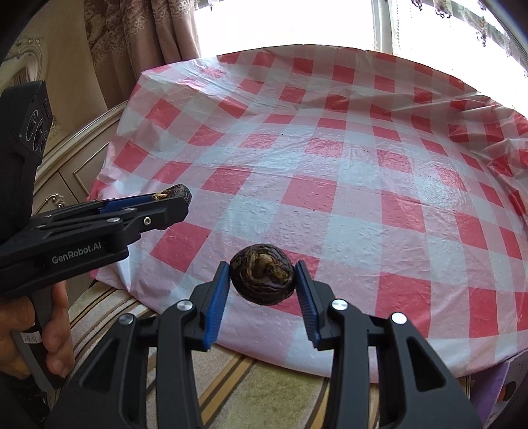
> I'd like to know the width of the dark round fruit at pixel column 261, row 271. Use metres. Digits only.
0.035
